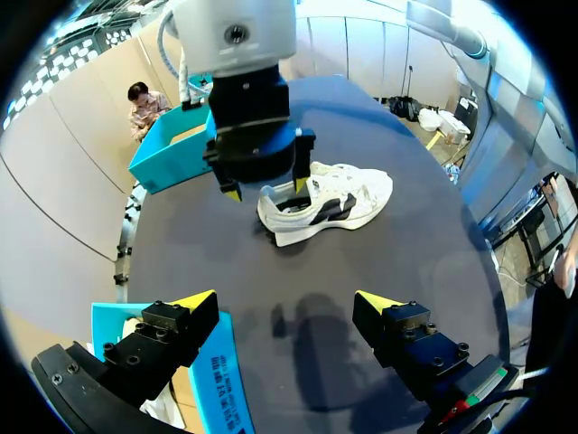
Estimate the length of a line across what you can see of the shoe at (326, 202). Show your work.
Actual span ≈ 12.8 cm
Endpoints: (316, 162), (332, 227)
Span in the image = sqrt((332 - 316)^2 + (227 - 162)^2) = 67 px
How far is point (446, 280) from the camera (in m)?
0.280
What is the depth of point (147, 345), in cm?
4.5
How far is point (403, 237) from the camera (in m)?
0.347
